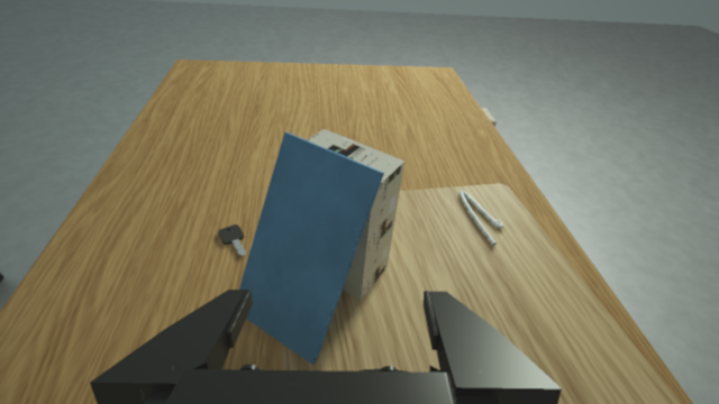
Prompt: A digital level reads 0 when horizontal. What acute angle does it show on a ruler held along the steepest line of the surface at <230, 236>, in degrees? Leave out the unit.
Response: 1

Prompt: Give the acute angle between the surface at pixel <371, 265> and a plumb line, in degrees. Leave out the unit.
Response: 0

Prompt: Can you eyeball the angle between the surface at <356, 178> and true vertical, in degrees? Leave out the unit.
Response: 29

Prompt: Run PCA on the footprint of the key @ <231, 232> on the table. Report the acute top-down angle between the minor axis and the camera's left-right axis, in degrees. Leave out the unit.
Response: 37

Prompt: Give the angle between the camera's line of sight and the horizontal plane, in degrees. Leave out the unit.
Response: 39

